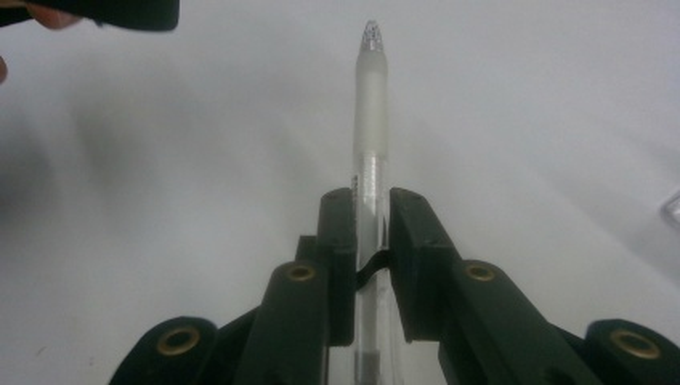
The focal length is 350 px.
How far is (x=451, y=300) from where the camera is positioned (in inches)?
2.61

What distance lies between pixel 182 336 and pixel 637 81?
295 millimetres

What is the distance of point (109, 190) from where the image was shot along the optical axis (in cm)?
18.2

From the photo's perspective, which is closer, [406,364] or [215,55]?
[406,364]

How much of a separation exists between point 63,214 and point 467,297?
7.79 inches

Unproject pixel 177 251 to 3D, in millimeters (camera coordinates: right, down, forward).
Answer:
(-76, 27, 164)

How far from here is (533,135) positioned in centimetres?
20.2

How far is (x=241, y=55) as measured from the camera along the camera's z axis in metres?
0.24

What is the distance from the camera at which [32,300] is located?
15.1 cm

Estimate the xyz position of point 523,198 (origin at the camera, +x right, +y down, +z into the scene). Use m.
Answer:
(0.095, 0.003, 0.178)

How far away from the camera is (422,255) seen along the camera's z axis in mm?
70

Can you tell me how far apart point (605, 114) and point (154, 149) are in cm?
26.7

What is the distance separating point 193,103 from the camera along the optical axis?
21.6 cm

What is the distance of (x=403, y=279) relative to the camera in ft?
0.25

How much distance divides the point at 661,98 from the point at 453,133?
13.9 centimetres

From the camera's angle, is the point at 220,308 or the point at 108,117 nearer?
the point at 220,308

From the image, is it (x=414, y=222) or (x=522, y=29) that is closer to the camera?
(x=414, y=222)

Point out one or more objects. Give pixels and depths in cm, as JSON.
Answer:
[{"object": "pen", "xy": [369, 121], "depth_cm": 9.5}]
